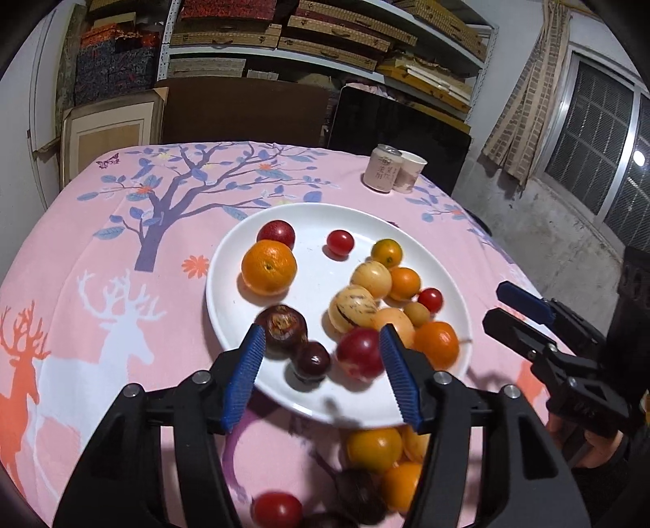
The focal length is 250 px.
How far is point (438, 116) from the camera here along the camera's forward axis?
123.5 cm

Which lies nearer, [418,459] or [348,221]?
[418,459]

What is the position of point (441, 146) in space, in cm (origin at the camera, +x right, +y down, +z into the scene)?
(77.5, -79.0, 134.8)

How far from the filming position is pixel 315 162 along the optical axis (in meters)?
0.509

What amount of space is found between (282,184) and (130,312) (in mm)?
311

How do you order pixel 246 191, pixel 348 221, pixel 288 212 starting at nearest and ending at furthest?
1. pixel 288 212
2. pixel 348 221
3. pixel 246 191

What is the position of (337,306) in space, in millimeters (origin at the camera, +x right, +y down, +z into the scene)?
(13, 30, 195)

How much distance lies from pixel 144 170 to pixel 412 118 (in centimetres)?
136.3

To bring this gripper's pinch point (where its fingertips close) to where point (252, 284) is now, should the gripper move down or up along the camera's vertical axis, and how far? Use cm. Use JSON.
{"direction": "up", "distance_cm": 2.2}

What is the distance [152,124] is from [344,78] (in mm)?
1032

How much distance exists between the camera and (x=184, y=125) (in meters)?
0.933

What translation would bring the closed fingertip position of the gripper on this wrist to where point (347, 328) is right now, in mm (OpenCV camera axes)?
(20, 12, 60)

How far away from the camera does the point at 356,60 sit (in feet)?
3.151

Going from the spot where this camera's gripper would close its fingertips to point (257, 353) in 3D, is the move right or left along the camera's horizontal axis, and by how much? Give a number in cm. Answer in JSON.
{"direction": "left", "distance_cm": 2.9}

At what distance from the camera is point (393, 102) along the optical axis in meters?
1.086

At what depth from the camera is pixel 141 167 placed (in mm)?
344

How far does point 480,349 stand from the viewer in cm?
23.7

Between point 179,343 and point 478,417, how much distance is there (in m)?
0.198

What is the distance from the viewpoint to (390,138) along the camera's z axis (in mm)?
1228

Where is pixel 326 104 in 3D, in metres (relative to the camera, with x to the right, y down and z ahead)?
(0.023, -0.846, 1.101)

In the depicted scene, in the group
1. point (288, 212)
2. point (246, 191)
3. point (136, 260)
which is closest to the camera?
point (136, 260)

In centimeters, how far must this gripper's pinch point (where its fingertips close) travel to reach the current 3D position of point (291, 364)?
6.3

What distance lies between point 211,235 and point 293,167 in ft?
0.864

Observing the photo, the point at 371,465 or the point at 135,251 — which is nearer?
the point at 371,465

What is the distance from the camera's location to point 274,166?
1.459 ft

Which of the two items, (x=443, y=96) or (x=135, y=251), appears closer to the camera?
(x=135, y=251)

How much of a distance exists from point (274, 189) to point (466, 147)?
164.4cm
